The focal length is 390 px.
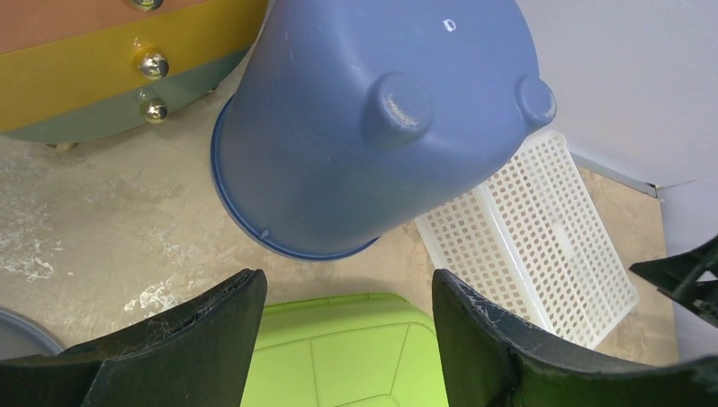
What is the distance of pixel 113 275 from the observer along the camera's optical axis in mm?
366

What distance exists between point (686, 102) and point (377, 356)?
0.590 m

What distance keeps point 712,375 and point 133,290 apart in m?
0.423

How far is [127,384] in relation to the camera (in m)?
0.062

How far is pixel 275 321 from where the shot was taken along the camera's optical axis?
0.362 m

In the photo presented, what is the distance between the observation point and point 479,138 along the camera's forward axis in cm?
24.1

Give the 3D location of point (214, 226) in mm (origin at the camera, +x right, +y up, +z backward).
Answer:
(-154, -25, -416)

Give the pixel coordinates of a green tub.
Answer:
(340,353)

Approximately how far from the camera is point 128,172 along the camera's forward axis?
1.292 feet

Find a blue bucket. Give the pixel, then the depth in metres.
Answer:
(367, 119), 0.219 metres

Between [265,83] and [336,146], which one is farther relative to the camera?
[265,83]

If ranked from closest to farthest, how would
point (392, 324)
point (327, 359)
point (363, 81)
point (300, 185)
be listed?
1. point (363, 81)
2. point (300, 185)
3. point (327, 359)
4. point (392, 324)

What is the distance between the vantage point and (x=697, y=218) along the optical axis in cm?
76.0

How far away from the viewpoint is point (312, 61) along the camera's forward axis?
225 millimetres

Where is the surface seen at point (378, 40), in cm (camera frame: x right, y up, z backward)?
(1.1, 9.4, -22.6)

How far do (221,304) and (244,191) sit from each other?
0.294 m

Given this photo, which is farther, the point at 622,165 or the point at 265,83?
the point at 622,165

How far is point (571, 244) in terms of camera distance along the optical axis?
50.0 cm

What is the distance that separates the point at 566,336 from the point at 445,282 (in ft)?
1.375
